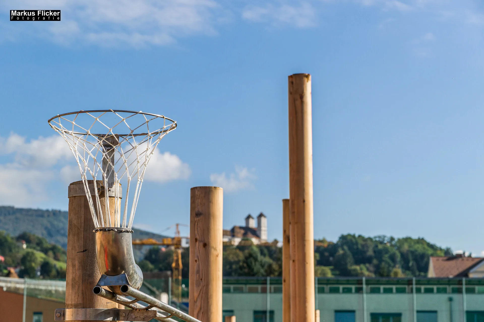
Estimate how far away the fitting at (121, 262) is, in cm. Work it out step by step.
Edges: (118, 227), (118, 285)
Actual span ~ 21.5 cm
Apparent span = 285 - 227 = 58 px
Focal length ~ 1010 px
Distance from the camera = focal length * actual span / apparent span = 1010 * 21.5 / 58 = 374.4 cm
